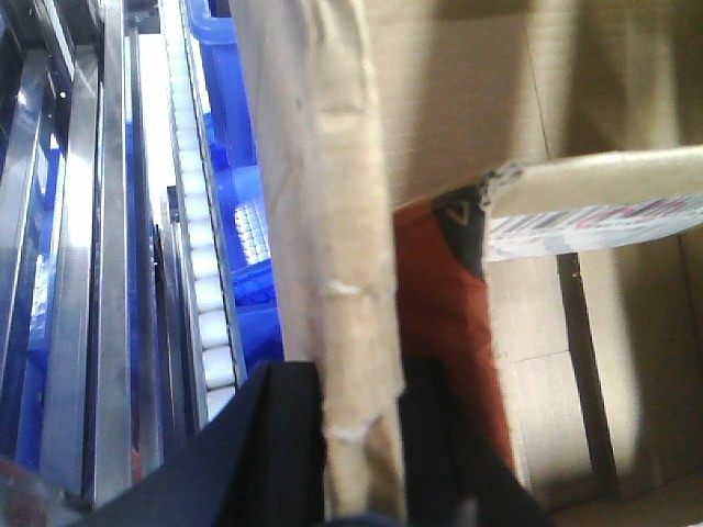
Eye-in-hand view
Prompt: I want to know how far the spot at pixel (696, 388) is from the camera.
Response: Roughly 30cm from the viewpoint.

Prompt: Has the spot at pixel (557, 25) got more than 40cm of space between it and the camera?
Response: No

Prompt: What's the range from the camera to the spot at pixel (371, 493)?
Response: Depth: 8cm.

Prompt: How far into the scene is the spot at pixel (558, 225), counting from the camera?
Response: 15cm, roughly.

